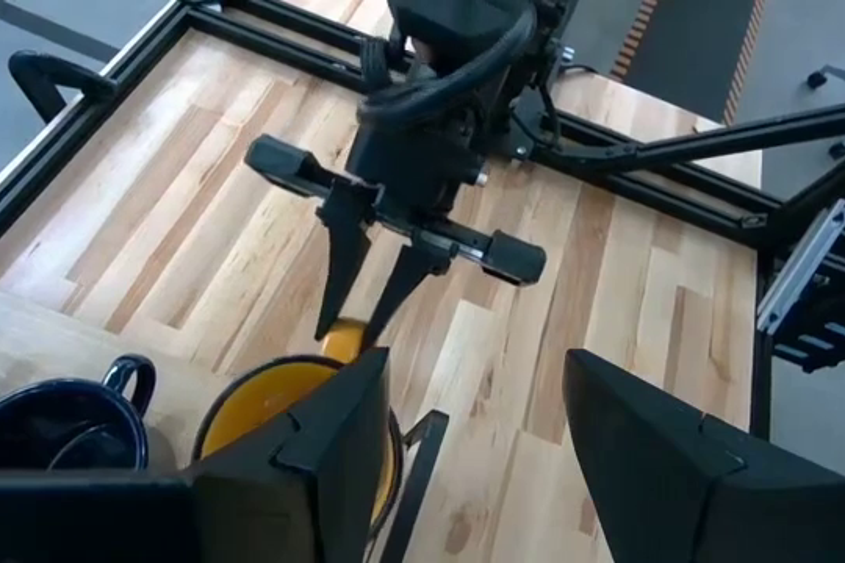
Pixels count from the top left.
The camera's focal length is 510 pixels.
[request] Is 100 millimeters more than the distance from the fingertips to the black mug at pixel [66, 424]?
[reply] No.
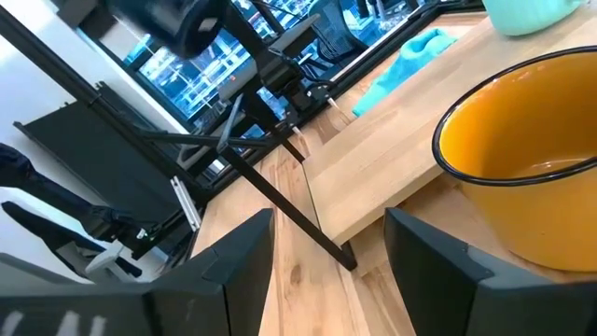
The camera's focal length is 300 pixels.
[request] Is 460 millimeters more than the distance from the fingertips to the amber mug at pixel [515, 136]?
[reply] Yes.
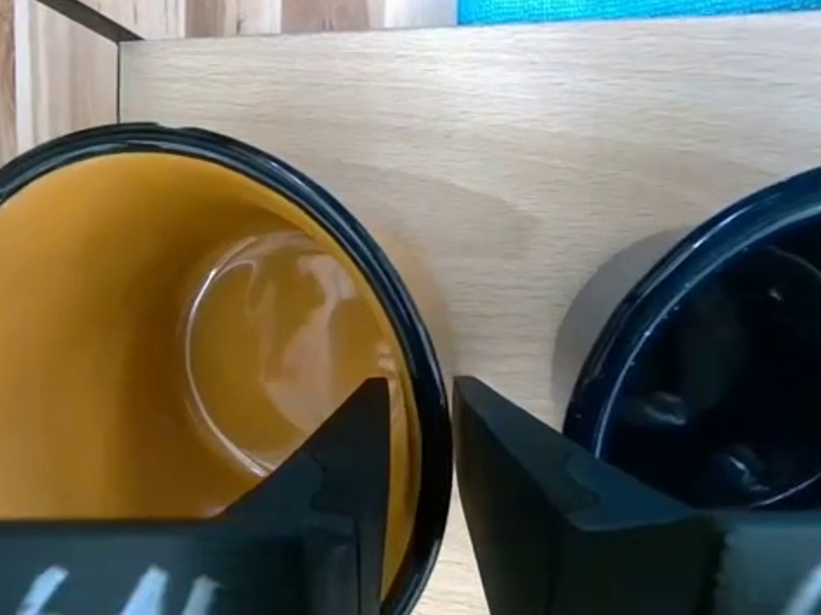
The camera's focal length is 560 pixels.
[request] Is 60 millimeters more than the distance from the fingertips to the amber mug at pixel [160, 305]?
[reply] No.
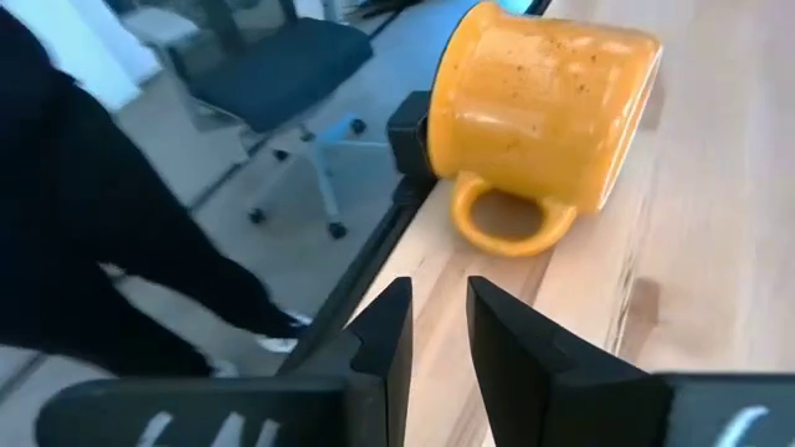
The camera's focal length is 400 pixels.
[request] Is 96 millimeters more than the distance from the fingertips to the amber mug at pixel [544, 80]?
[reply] No.
